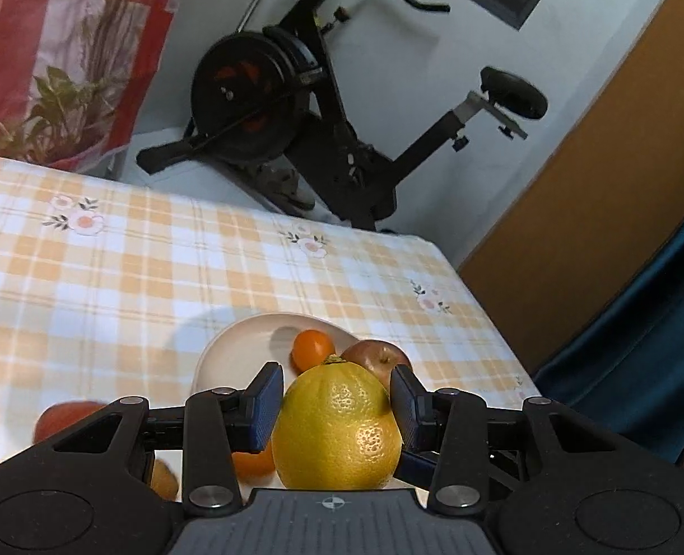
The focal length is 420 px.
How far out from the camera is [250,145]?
4.398ft

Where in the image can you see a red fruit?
[63,416]

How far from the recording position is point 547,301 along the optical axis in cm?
86.1

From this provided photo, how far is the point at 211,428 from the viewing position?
3.34 inches

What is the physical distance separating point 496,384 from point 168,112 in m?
1.47

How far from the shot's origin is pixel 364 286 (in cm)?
50.3

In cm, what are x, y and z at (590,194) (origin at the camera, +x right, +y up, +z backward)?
(51.0, 16.9, -73.9)

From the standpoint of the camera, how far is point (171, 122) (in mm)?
1455

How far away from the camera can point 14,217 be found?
0.983ft

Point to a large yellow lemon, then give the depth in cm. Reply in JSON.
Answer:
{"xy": [338, 427], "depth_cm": 13.3}

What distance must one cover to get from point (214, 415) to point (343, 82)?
1.50 m

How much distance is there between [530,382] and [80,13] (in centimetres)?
94.6

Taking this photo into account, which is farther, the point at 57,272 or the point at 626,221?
the point at 626,221

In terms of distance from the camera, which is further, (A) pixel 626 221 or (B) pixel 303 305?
(A) pixel 626 221

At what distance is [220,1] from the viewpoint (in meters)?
1.22

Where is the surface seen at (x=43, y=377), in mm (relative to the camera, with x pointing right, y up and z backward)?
(-204, -70, -228)

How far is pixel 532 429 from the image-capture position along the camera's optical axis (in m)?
0.08

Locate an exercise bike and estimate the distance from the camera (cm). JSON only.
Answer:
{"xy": [298, 103], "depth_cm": 120.7}

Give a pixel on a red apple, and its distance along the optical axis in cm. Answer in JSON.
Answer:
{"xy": [380, 357], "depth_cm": 32.9}

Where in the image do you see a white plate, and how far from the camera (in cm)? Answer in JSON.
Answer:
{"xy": [242, 349], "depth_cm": 32.6}

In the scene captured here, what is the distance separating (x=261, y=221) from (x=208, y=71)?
3.522 ft
